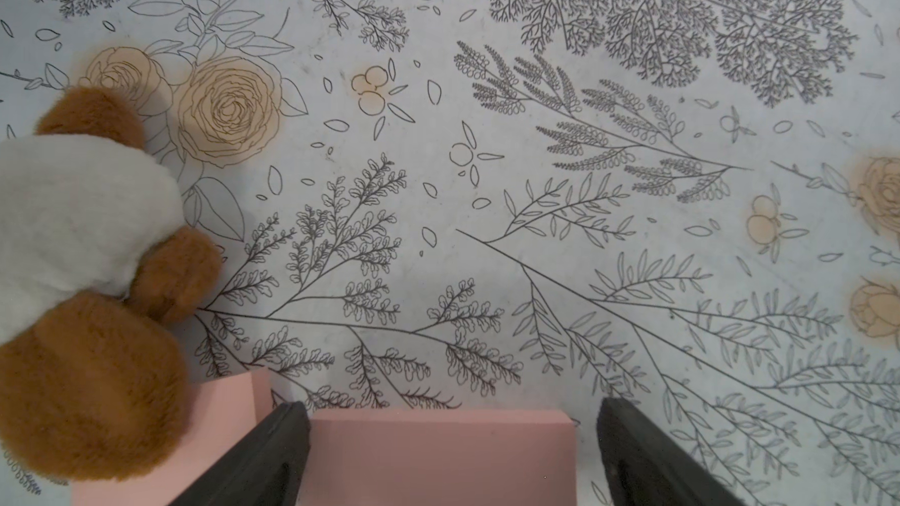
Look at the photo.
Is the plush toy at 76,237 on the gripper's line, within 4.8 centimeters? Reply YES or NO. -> NO
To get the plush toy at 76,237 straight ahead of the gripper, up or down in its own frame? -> It's up in the gripper's frame.
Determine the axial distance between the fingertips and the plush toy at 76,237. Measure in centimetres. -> 1.2 centimeters more.
